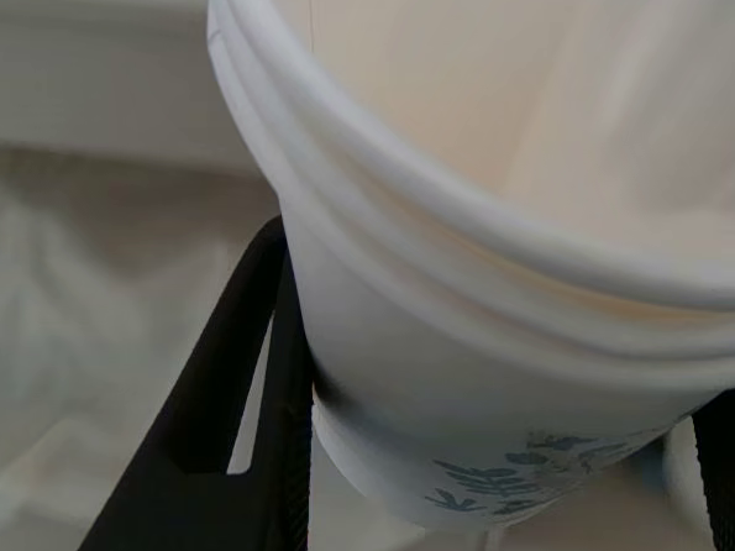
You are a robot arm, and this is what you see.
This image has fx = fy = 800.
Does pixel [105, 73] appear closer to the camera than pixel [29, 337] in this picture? yes
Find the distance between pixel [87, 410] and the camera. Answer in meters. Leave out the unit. 0.792
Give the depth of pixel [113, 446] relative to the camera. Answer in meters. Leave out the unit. 0.778
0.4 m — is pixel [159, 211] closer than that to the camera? no
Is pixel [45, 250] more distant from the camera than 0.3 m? yes
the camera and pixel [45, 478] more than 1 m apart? no
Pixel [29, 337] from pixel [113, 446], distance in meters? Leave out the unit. 0.127
